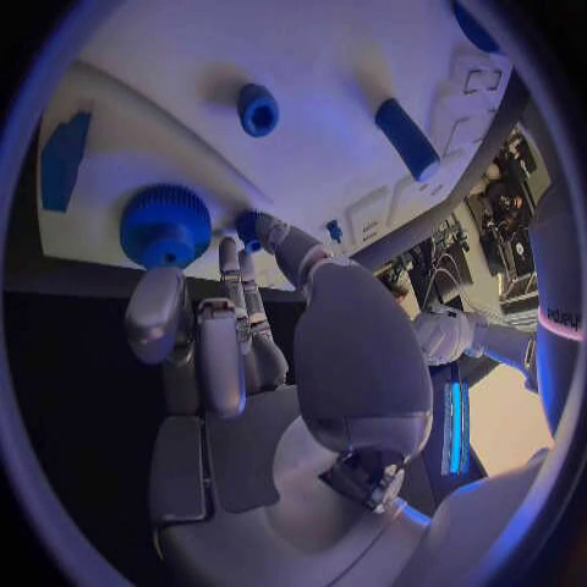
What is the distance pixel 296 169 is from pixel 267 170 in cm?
2.1

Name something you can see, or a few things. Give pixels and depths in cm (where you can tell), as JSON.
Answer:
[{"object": "small ring", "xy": [257, 109]}, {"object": "cylinder", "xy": [405, 137], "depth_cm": 6.3}, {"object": "ridged gear", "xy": [165, 225], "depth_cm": 7.5}]

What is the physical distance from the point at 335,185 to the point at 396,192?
10.0 centimetres

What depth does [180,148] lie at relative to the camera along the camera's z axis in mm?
58

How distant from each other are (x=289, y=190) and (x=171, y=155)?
0.082 metres

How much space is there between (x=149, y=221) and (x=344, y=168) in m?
0.133

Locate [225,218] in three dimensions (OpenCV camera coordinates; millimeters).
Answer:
(-47, -45, 115)

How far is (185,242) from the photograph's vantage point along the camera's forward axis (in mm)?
86

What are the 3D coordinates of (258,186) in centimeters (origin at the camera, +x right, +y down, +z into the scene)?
(-2.0, -5.8, 10.2)

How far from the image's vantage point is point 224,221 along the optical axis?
0.387 ft

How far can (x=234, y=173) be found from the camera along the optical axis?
0.085 m

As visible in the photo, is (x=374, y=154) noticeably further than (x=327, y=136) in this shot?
Yes

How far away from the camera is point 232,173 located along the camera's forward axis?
8.5 cm

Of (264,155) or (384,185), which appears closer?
(264,155)

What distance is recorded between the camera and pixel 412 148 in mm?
62

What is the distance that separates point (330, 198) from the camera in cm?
14.3

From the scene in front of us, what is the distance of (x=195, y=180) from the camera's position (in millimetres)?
77
